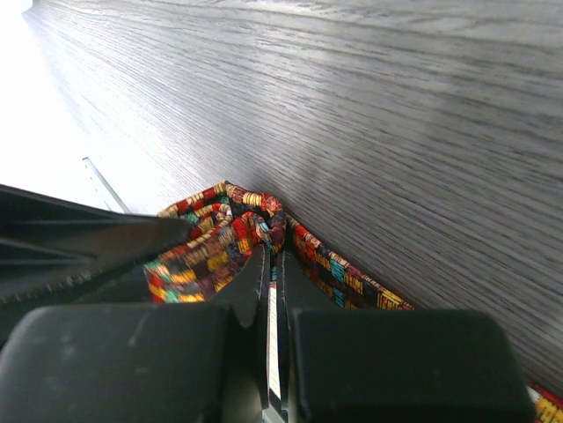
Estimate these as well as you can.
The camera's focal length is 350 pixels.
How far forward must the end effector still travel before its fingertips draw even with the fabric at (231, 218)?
approx. 1.2 cm
